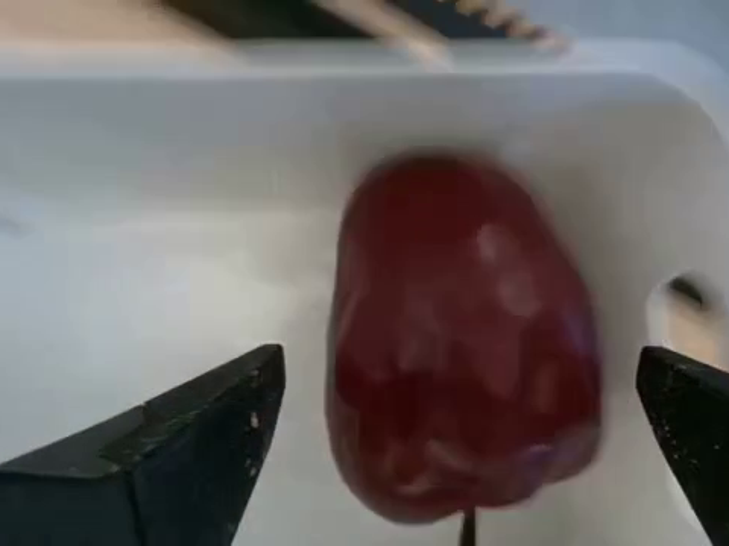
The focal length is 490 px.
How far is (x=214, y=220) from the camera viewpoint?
16.2 centimetres

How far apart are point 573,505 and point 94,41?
22.0 centimetres

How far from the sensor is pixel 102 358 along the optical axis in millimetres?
155

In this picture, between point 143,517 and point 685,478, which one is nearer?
point 143,517

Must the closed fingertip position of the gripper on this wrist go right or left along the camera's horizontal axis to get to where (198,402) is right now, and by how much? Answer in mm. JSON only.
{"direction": "left", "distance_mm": 47}

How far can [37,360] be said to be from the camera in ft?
0.505

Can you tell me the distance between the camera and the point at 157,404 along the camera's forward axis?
0.079 metres

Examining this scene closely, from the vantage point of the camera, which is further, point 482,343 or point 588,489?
point 588,489

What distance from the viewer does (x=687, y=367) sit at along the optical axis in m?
0.085

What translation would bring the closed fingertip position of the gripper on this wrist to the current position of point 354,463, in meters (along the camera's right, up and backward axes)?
(-0.023, -0.022, -0.001)

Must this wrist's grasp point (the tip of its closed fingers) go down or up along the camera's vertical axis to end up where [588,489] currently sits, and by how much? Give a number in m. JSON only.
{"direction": "down", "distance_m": 0.055}

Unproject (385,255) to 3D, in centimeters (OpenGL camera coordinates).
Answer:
(0.5, 0.4, -11.8)

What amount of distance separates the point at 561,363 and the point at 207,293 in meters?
0.108

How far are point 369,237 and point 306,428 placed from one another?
0.231 ft

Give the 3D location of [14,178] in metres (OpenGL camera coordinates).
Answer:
(-0.104, 0.028, -0.158)

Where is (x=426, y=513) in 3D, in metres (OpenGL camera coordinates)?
(0.013, -0.052, -0.104)

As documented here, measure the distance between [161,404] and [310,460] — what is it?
8.9 cm

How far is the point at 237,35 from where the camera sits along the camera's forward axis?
0.161 meters

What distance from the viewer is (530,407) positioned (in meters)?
0.099

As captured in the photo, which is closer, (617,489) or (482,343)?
(482,343)

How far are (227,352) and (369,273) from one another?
2.53 inches

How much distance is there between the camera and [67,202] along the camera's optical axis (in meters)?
0.158

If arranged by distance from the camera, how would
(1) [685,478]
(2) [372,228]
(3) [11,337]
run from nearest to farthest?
(1) [685,478]
(2) [372,228]
(3) [11,337]

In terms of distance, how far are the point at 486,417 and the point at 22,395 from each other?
0.136m

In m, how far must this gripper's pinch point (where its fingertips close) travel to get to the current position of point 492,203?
0.040

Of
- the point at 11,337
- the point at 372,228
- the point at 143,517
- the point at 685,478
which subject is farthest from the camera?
the point at 11,337

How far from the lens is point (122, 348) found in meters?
0.156
